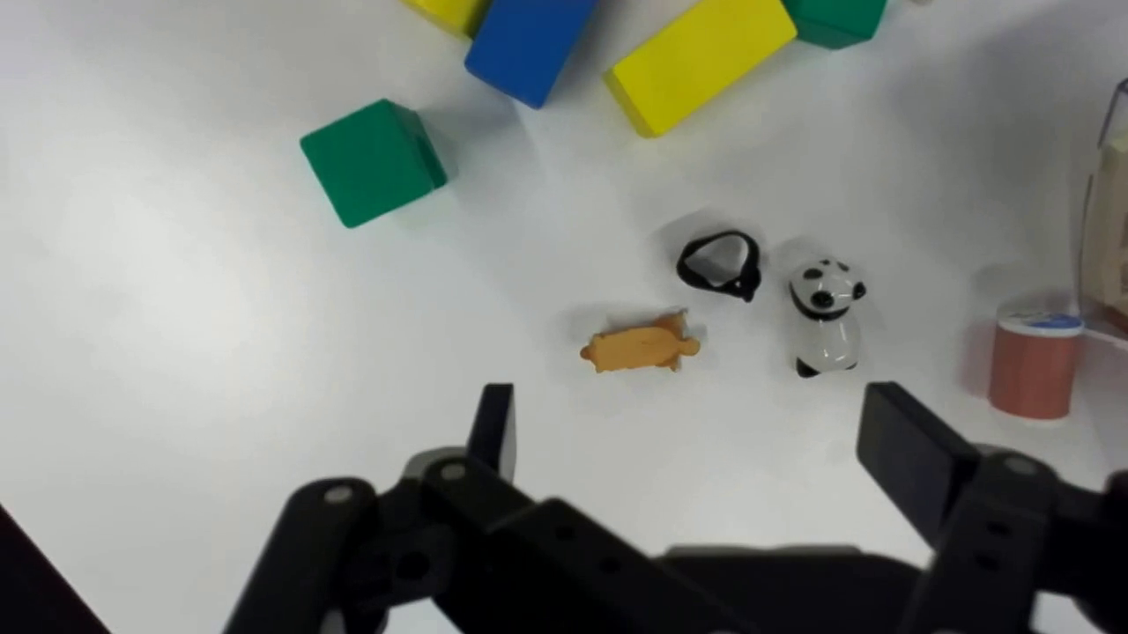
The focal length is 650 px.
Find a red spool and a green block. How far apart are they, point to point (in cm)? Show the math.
Red spool: pixel (1034, 370), depth ≈ 27.0 cm
Green block: pixel (370, 164), depth ≈ 19.3 cm
Offset in the image plane ≈ 26.2 cm
Depth offset = 27.0 − 19.3 = 7.7 cm
Straight-line distance = √(offset in the image plane² + depth offset²) = √(26.2² + 7.7²) = 27.3 cm
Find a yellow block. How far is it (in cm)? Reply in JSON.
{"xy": [700, 62], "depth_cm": 22.1}
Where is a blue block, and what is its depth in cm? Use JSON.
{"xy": [531, 43], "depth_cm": 21.5}
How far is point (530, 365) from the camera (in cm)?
27.9
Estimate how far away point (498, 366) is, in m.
0.278
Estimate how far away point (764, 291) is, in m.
0.278
